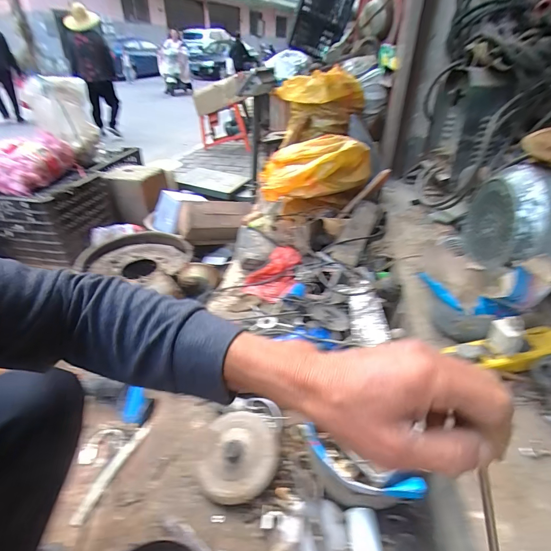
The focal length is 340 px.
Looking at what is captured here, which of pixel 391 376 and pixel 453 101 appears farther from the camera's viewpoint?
pixel 453 101

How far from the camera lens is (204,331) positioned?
278 millimetres

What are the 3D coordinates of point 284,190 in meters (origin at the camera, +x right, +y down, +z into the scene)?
(0.027, -0.277, 1.092)

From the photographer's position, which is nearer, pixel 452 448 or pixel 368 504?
pixel 452 448

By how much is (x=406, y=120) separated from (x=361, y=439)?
1472 millimetres

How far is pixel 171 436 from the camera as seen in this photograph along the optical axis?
66.0 centimetres

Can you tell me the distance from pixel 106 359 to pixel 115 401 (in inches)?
28.20

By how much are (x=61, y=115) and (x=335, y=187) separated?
1624mm

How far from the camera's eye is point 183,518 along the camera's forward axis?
0.531 meters

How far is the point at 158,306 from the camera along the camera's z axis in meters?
0.292

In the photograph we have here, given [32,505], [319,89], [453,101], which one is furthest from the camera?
[319,89]

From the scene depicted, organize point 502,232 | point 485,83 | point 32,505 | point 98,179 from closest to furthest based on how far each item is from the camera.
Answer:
point 32,505 → point 502,232 → point 485,83 → point 98,179

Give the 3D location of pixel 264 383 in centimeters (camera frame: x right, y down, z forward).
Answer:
(-0.8, 7.9, 24.6)

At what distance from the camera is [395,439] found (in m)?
0.203

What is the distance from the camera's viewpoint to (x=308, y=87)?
132.1 cm

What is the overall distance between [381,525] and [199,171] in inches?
91.01

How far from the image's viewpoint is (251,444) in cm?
58.2

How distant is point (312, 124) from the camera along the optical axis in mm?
1462

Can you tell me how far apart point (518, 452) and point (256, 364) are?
41.8 centimetres

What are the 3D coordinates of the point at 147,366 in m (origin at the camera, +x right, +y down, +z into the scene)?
(-0.110, 0.078, 0.287)

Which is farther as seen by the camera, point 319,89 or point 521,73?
point 319,89

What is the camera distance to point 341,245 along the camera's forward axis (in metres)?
0.984

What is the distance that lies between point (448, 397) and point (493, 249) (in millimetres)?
656
